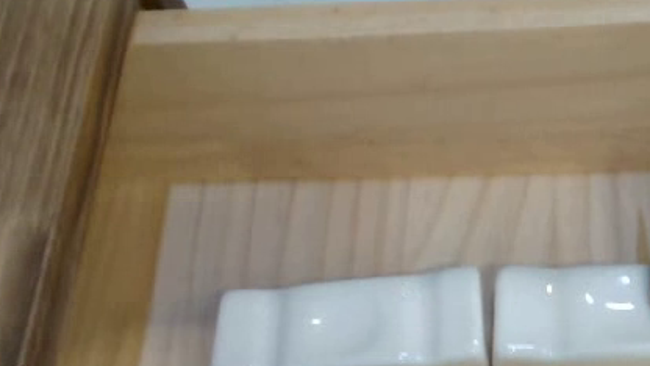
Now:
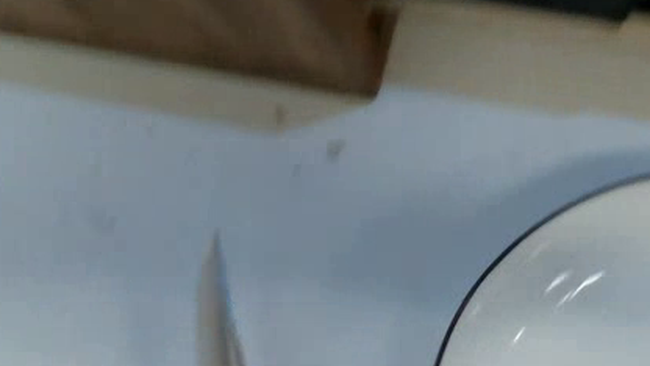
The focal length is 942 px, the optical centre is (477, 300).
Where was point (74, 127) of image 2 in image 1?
out of view
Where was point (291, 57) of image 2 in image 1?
out of view
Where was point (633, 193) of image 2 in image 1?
out of view
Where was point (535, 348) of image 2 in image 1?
out of view
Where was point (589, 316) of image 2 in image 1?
out of view
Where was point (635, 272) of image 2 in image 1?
out of view
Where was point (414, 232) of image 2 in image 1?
out of view
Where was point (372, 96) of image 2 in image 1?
out of view
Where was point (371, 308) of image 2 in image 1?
out of view
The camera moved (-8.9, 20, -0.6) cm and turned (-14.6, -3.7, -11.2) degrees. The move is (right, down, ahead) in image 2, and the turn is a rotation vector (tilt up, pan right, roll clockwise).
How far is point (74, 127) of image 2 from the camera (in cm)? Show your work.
Match in image 1: out of view, so can't triangulate
Depth by eye ≈ 38.6 cm
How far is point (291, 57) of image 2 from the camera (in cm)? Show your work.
Match in image 1: out of view, so can't triangulate
Depth by eye ≈ 34.5 cm
